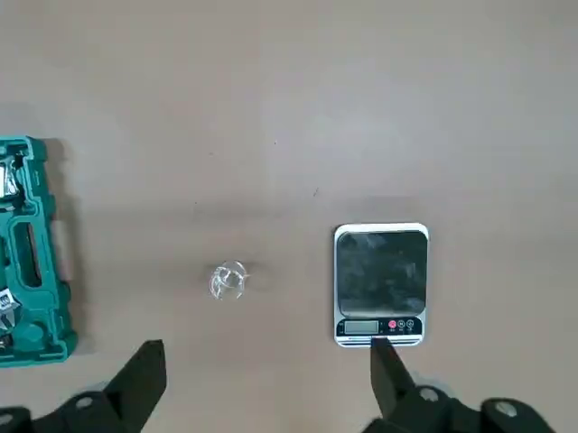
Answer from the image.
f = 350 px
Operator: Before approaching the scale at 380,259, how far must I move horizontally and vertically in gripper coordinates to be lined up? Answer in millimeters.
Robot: 144 millimeters to the right, 51 millimeters down.
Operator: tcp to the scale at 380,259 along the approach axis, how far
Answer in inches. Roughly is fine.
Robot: 15 inches.
